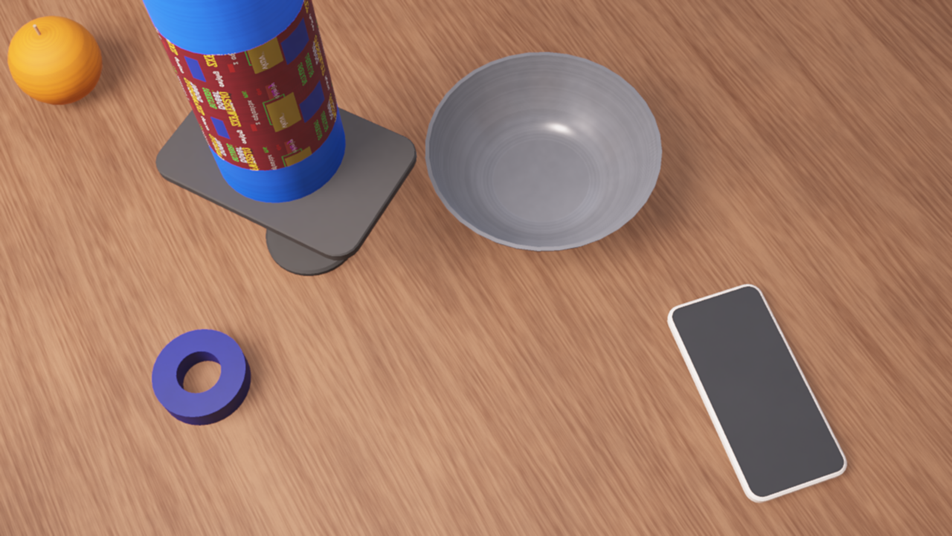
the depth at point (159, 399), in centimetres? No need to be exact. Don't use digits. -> seventy-four centimetres
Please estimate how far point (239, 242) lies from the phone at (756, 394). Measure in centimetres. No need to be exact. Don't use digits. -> forty centimetres
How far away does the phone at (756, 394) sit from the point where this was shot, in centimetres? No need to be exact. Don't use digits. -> seventy-four centimetres
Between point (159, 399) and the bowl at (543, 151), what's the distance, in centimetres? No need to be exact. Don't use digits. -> thirty-five centimetres
